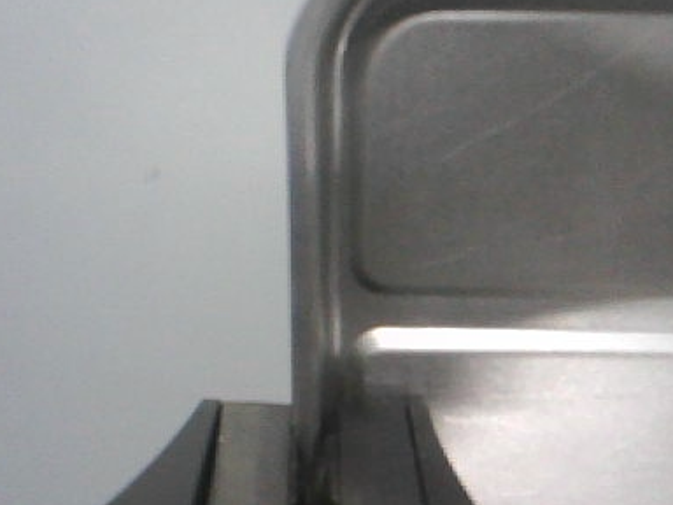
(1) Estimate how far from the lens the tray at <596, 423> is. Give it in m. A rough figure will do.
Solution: 0.15 metres.
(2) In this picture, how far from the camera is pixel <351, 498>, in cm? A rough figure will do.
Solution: 10 centimetres.
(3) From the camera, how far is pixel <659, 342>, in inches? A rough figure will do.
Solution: 6 inches.
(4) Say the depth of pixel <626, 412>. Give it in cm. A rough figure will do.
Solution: 15 centimetres.
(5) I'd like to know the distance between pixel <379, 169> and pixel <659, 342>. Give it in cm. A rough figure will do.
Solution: 6 centimetres.
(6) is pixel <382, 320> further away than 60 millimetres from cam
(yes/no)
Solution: Yes.
